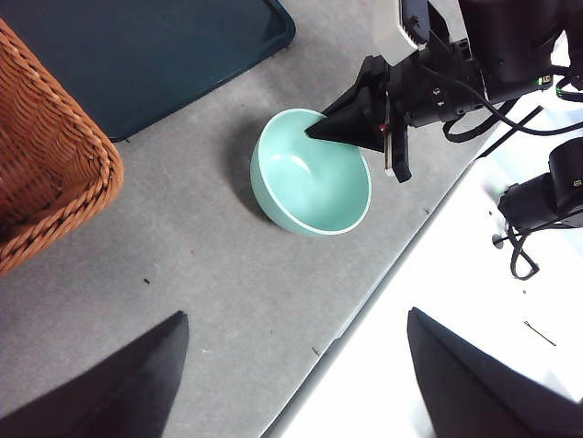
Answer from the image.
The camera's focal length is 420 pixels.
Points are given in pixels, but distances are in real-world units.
Distance between pixel [448, 149] and pixel [107, 254] please
Answer in a sentence.
Measured in 3D, the distance from pixel [448, 149] to pixel [107, 254] is 42.0 centimeters.

Pixel [107, 254] is less than 20 centimeters from camera, true? Return a boolean.
False

Find the depth of pixel [205, 398]. Answer in a sentence.
In this image, the depth of pixel [205, 398] is roughly 32.4 centimeters.

What depth does the camera see pixel [146, 84] at? Tell me briefly.
The range from the camera to pixel [146, 84] is 38.2 centimeters.

Please tell me the depth of pixel [336, 300] as seen from the camera. Tell me briefly.
Measured from the camera, pixel [336, 300] is 39.9 centimeters away.

